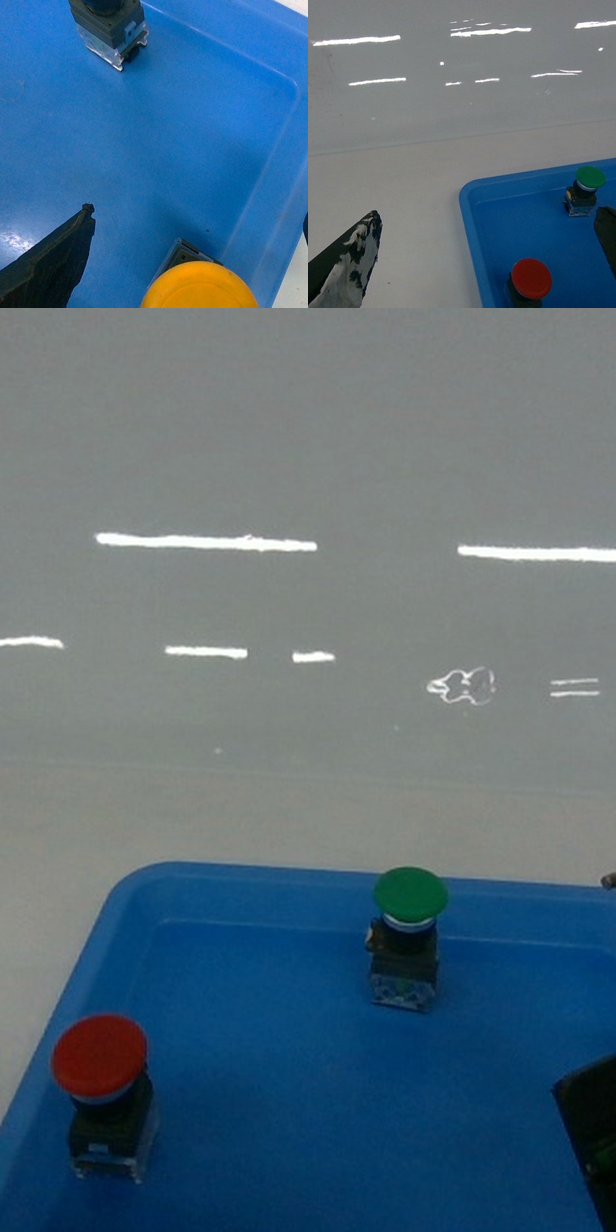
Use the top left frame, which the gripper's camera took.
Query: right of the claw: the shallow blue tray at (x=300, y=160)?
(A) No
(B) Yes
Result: B
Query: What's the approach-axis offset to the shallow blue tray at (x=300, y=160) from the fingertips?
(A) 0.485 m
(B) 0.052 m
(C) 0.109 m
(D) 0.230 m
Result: B
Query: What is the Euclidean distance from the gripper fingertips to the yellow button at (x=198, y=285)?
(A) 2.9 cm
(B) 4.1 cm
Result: A
